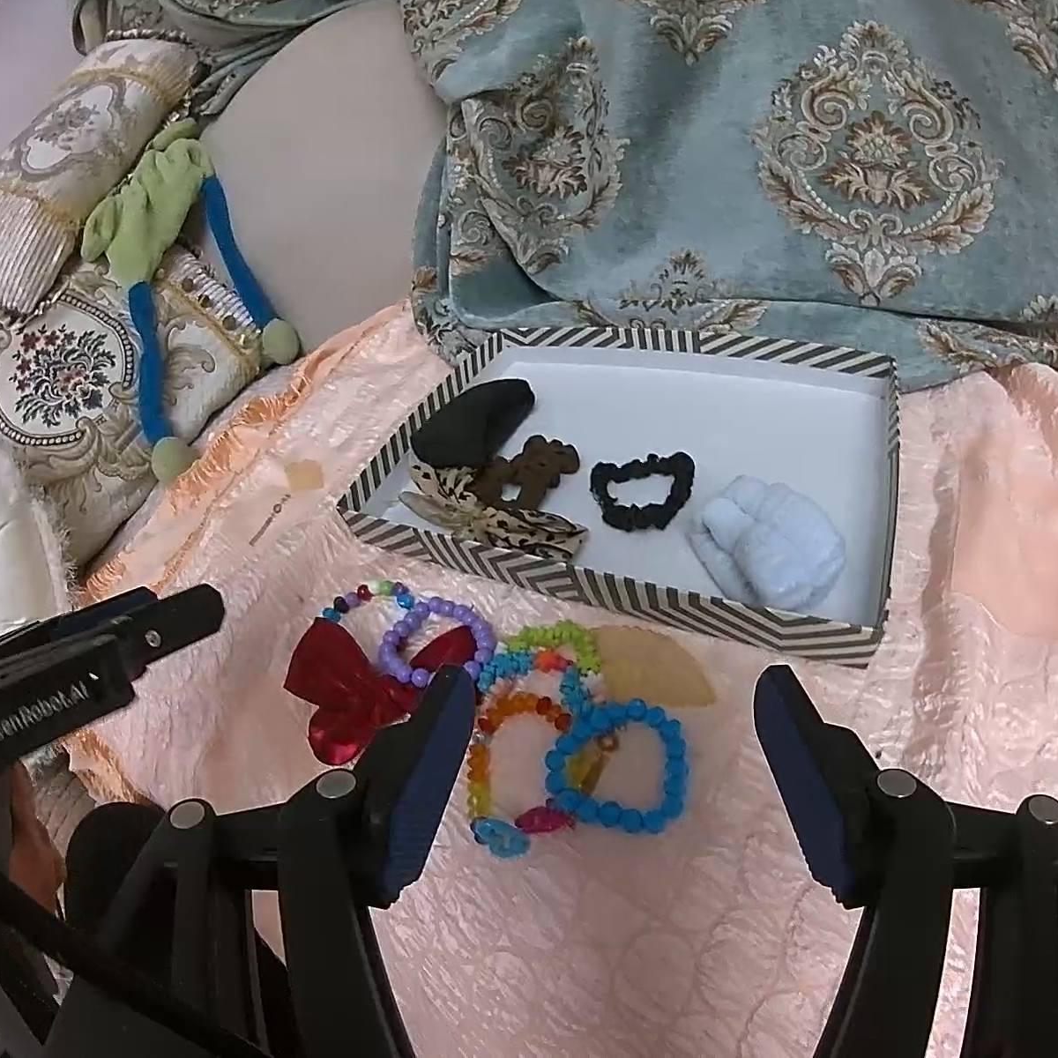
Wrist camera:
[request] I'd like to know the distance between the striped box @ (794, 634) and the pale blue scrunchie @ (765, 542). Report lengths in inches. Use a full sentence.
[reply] The striped box @ (794, 634) and the pale blue scrunchie @ (765, 542) sit about 1.7 in from each other.
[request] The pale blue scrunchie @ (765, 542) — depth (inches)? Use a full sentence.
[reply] Looking through the camera, the pale blue scrunchie @ (765, 542) is about 9.4 in away.
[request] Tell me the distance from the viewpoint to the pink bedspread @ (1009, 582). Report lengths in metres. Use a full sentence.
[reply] Seen from the camera, the pink bedspread @ (1009, 582) lies at a depth of 0.229 m.
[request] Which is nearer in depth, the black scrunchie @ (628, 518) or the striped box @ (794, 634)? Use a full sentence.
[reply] In the depth comparison of the black scrunchie @ (628, 518) and the striped box @ (794, 634), the closer one is the striped box.
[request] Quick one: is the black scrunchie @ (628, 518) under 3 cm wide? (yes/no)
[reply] No
